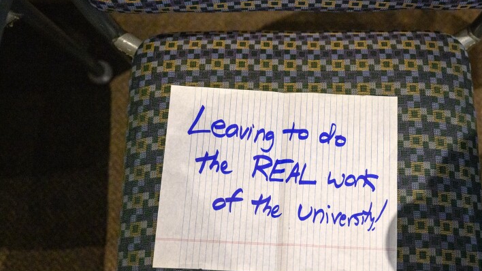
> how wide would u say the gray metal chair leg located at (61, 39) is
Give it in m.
0.025 meters
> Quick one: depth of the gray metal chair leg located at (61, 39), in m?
0.995 meters
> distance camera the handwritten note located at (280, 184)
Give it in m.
0.699 meters
